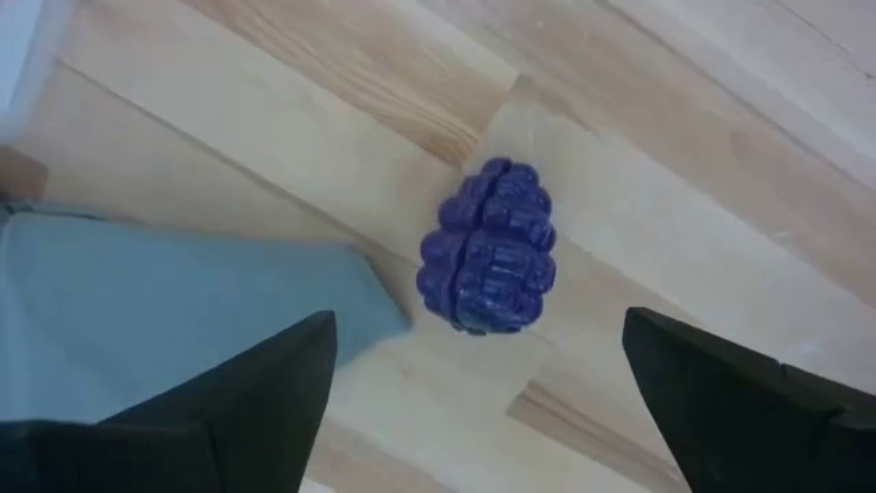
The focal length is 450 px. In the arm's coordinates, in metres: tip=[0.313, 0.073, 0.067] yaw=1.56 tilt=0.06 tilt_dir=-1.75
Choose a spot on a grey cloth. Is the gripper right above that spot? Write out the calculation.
Grey cloth: at (163, 301)
Going straight down, the gripper lands at: (481, 268)
Error right in the image ≈ -0.122 m
Error up in the image ≈ -0.023 m
Image right, in the arm's axes = (cos(yaw), sin(yaw)) = (cos(1.56), sin(1.56)) = (0.011, 1.000)
Image up, in the arm's axes = (-sin(yaw), cos(yaw)) = (-1.000, 0.011)
Move = error right × image right + error up × image up = -0.122 × (0.011, 1.000) + (-0.023) × (-1.000, 0.011) = (0.022, -0.122) m
Goal = tip + move = (0.313, 0.073) + (0.022, -0.122) = (0.335, -0.049) m
Distance to move = √(0.022² + (-0.122)²) = 0.124 m
Lined up (within 0.02 m)? 0.124 ≥ 0.02, so no
